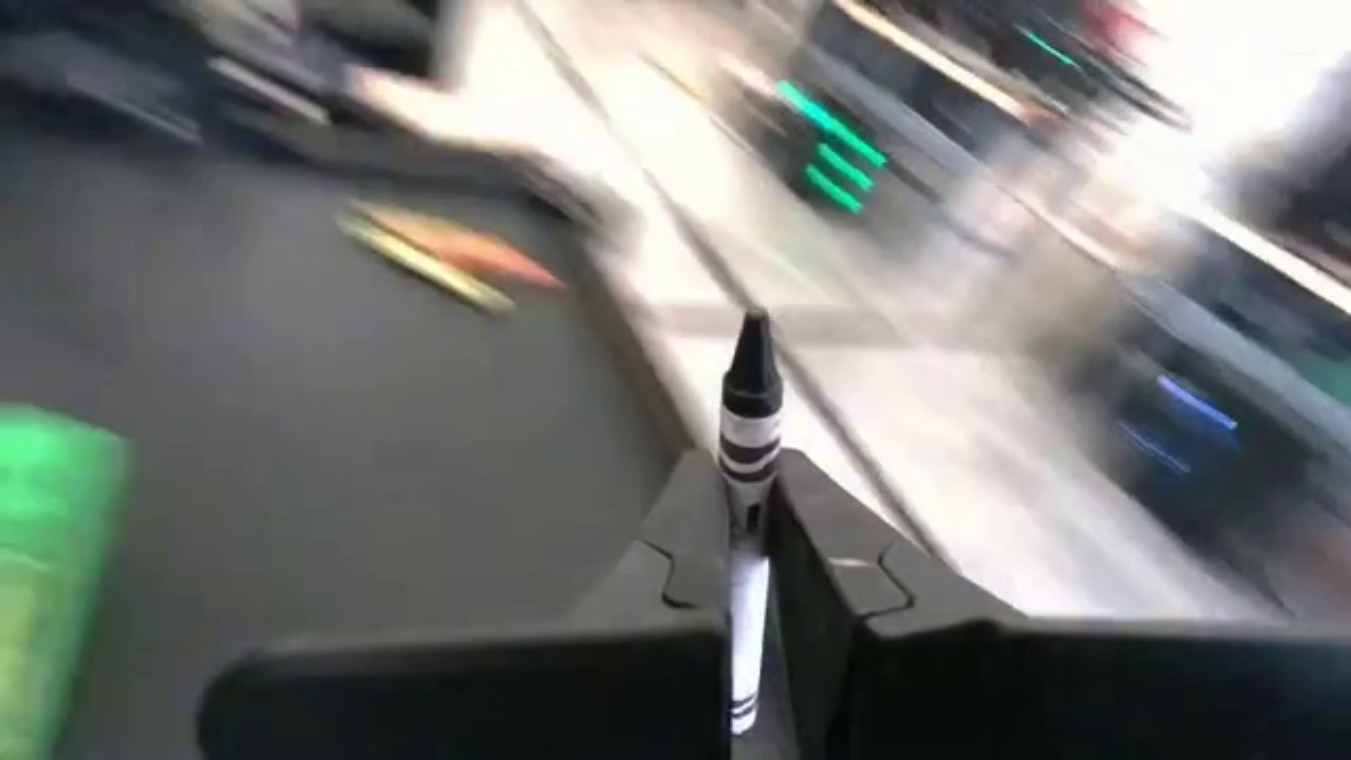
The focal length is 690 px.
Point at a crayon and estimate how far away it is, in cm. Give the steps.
Position in the image: (387, 243)
Edges: (343, 220), (508, 310)
Apparent size = sqrt((508 - 343)^2 + (310 - 220)^2) = 188 px
Actual size: about 13.7 cm
Depth = focal length * actual size / apparent size = 690 * 13.7 / 188 = 50.3 cm
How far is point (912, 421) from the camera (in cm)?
216.6
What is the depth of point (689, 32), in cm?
402.7
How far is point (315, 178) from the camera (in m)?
0.52
